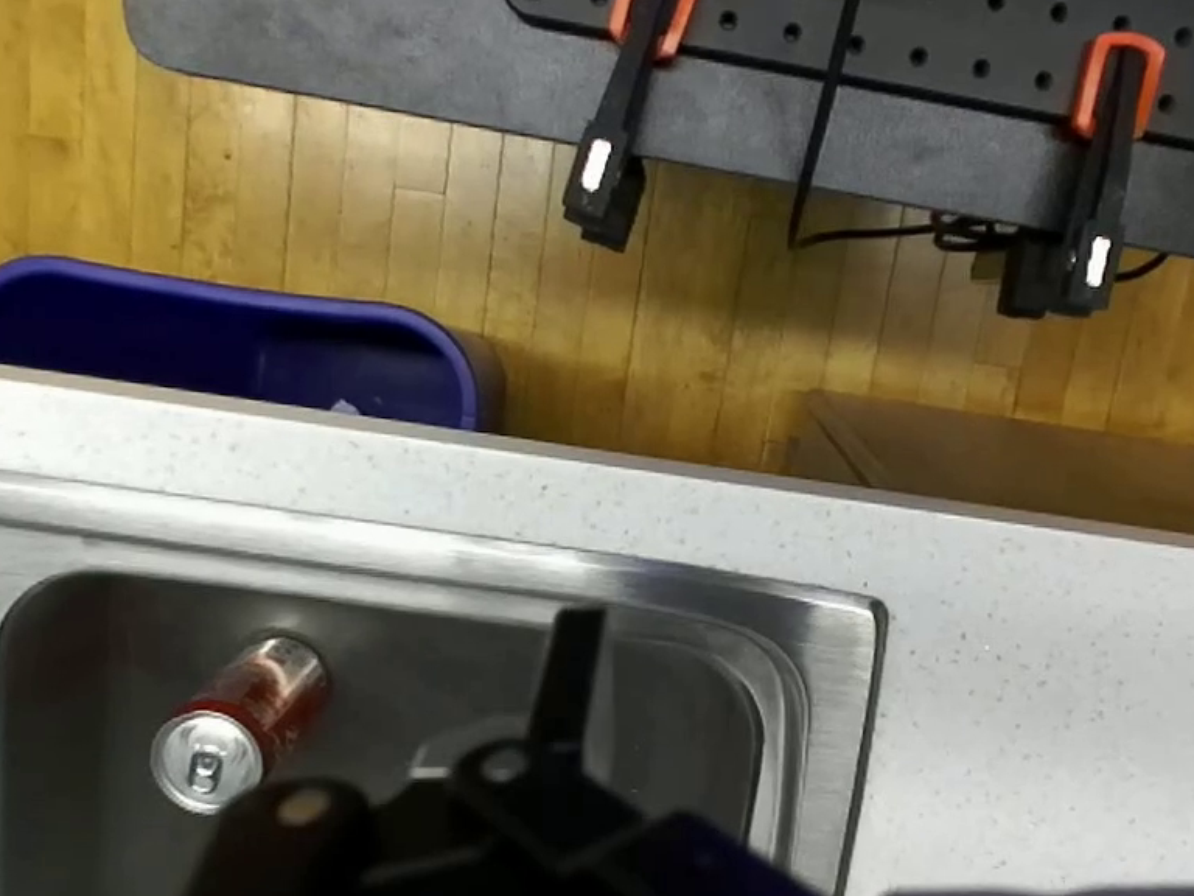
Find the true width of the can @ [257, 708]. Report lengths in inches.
2.0

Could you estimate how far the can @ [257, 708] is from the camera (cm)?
56.9

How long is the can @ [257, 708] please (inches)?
4.2

